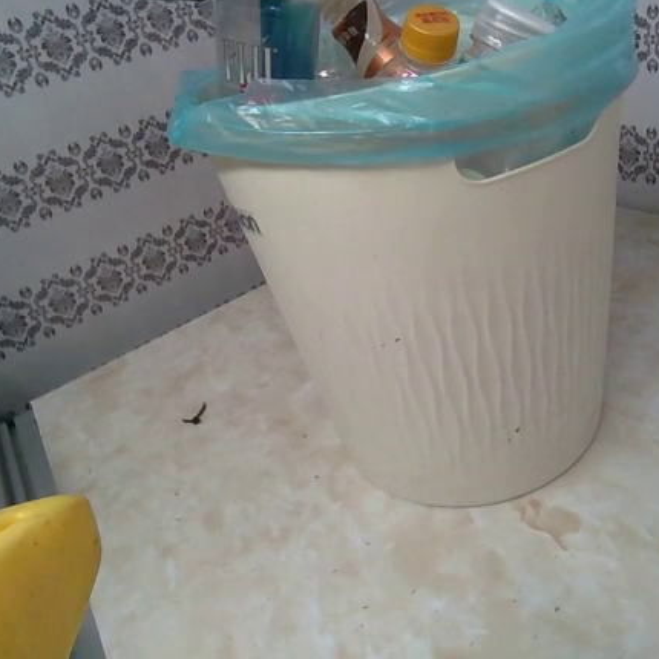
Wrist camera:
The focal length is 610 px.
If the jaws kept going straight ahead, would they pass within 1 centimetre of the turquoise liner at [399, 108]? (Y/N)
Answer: N
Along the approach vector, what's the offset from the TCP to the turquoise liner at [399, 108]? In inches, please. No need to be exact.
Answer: Roughly 8 inches ahead of the tips.
